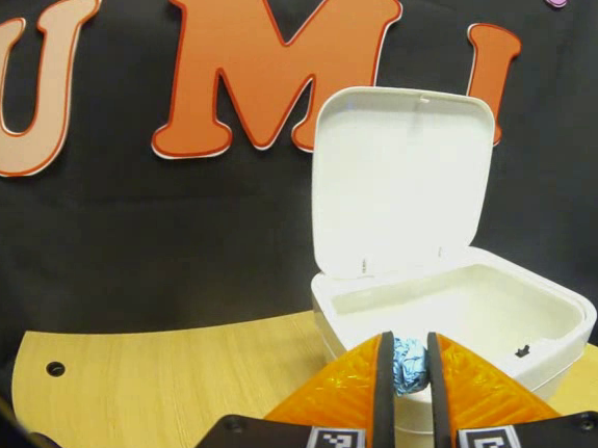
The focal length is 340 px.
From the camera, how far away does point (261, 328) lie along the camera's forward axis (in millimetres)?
652

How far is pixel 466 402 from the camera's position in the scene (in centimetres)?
8.2

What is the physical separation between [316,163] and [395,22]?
0.383 m

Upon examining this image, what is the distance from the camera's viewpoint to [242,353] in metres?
0.585

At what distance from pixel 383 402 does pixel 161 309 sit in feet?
1.913

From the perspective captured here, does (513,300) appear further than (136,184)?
No

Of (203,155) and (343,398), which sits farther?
(203,155)

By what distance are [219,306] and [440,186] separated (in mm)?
474

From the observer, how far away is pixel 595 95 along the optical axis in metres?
0.549

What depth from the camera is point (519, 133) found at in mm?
589

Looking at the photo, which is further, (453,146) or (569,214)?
(569,214)

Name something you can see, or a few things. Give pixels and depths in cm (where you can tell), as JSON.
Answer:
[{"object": "tabletop", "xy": [157, 400]}, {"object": "white plastic desktop bin", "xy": [459, 317], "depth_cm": 36.3}]

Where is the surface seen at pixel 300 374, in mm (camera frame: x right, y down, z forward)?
(-18, 296, 533)

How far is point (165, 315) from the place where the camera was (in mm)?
590

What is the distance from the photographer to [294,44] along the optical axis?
433 millimetres

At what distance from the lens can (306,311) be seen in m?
0.673

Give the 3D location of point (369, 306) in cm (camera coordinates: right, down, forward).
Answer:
(6.7, 9.5, 32.2)

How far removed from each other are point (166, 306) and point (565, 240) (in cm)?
97.6
